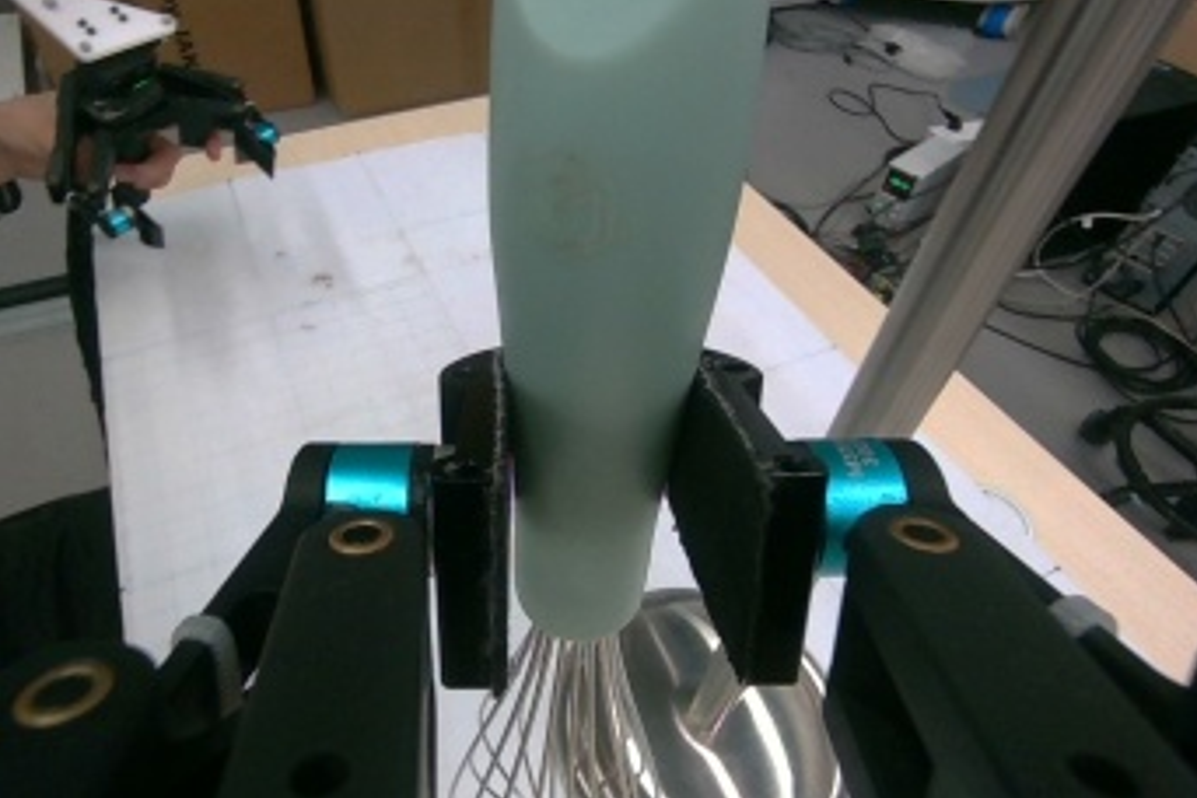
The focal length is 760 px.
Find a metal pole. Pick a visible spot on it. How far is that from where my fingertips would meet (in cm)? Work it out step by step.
Where the fingertips would meet: at (574, 428), depth ≈ 11.2 cm
Metal pole: at (1111, 15), depth ≈ 12.1 cm
Ahead = object depth - fingertip depth = 12.1 - 11.2 = 0.9 cm
Right of the fingertips ≈ 8.7 cm
Down from the fingertips ≈ -6.6 cm
Distance = sqrt(ahead^2 + right^2 + down^2) = sqrt(0.9^2 + 8.7^2 + (-6.6)^2) = 11.0 cm
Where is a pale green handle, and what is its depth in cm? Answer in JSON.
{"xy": [631, 43], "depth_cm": 6.3}
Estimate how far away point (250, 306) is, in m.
0.590
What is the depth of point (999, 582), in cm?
6.1
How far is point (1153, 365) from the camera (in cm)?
149.8
